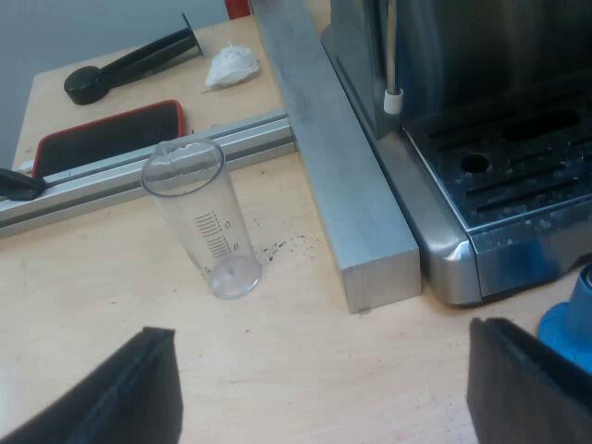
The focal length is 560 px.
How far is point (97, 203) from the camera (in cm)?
51.2
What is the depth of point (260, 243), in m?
0.45
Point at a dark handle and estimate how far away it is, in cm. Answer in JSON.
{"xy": [17, 187], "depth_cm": 48.9}
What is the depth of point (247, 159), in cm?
51.2
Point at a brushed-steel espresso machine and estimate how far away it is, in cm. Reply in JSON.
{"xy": [482, 141], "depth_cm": 39.6}
